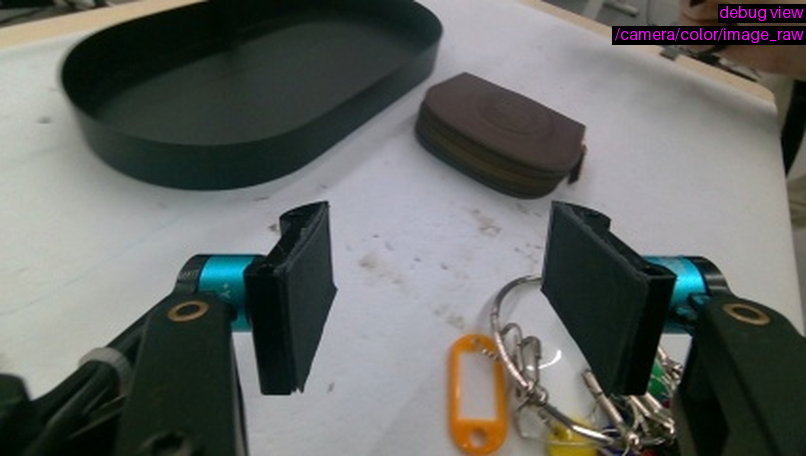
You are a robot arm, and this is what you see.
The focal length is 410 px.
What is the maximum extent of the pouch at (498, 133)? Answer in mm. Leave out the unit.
118
